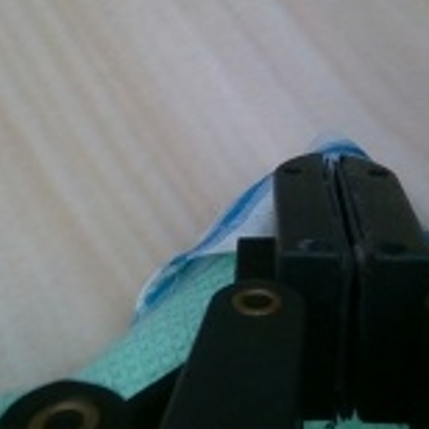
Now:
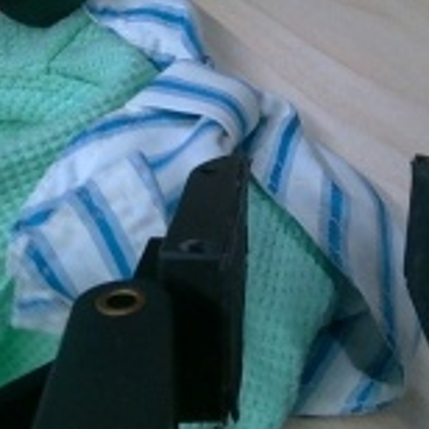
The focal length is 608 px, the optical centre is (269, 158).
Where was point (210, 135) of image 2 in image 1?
moved
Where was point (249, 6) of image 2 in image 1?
hidden
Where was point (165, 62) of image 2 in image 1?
moved
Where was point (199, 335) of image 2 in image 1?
on the gripper
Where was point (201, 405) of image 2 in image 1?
on the gripper
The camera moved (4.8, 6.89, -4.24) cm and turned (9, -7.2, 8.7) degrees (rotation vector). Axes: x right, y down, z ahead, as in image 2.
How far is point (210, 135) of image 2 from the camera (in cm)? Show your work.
Same point in image 1: it moved, so can't triangulate
Estimated depth ≈ 12.7 cm
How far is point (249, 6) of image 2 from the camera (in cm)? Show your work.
Same point in image 1: hidden, so can't triangulate
Estimated depth ≈ 18.8 cm
